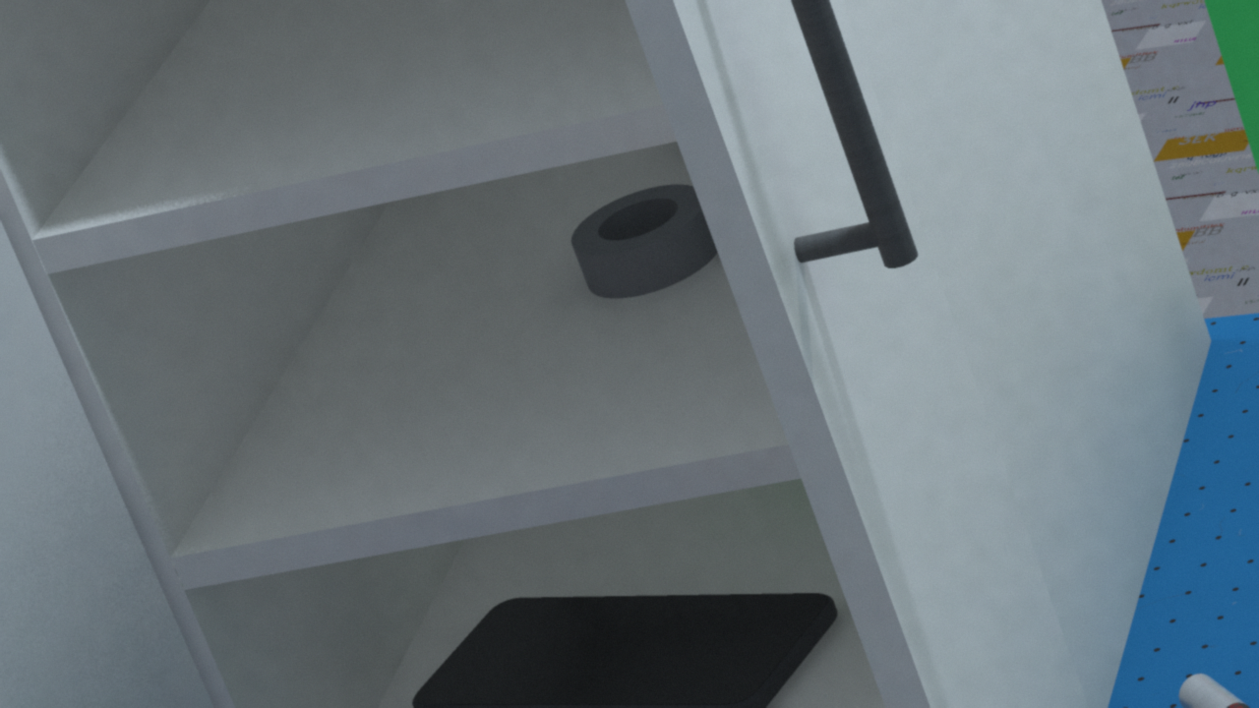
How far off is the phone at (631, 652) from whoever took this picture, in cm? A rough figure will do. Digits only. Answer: 180
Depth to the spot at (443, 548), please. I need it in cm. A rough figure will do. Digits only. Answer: 194
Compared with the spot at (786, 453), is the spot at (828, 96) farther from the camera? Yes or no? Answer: no
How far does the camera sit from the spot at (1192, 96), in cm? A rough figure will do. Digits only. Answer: 400
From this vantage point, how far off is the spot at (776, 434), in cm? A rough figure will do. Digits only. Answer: 164
